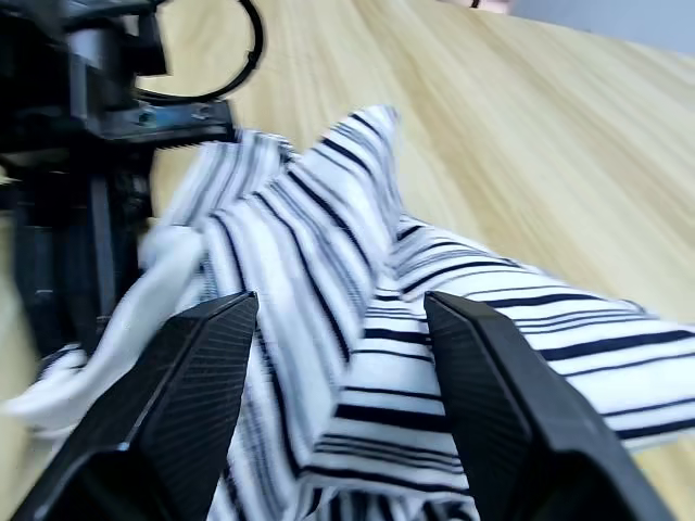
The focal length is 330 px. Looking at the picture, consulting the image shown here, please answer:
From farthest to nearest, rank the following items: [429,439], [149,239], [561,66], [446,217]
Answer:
1. [561,66]
2. [446,217]
3. [149,239]
4. [429,439]

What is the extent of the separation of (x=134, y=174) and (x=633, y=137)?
1.424 feet

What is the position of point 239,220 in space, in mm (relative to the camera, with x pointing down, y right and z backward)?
(-24, -44, -135)

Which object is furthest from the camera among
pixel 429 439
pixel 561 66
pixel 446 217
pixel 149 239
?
pixel 561 66

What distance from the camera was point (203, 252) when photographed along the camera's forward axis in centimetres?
12.5

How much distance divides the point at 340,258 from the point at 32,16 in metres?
0.11

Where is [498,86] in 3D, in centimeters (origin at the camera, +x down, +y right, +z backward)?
(-20.4, 16.1, -34.9)

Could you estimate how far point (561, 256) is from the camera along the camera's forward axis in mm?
194

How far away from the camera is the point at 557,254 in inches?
7.69

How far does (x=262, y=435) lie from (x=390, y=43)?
16.58 inches

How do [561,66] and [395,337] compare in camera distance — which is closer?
[395,337]

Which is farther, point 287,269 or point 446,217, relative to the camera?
point 446,217

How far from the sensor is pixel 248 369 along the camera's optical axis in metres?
0.10

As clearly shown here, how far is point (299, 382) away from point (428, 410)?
39 millimetres

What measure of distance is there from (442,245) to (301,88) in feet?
0.64

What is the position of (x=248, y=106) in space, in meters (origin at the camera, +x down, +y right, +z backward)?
(-0.125, -0.071, -0.239)

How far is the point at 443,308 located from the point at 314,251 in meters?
0.06

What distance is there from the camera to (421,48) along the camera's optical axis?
0.38 m

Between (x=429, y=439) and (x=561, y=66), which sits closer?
(x=429, y=439)

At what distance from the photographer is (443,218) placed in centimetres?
19.6

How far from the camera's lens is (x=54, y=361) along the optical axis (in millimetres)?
97

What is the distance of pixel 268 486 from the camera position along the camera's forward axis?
8.7 centimetres

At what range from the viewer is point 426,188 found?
21.7cm
